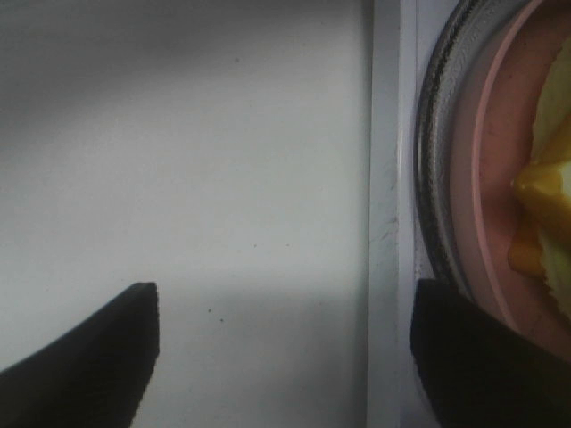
Suppose the sandwich at (546, 192) doesn't move. Would the gripper need to move left to come in line with it? Return a boolean. Answer: False
Is 10cm forward too far, in the sense that the gripper's fingertips would go past the sandwich at (546, 192)? Return a boolean. Answer: True
Left or right in the image: which way should the round pink plate at (485, 177) be moved to line up with the gripper? Answer: left
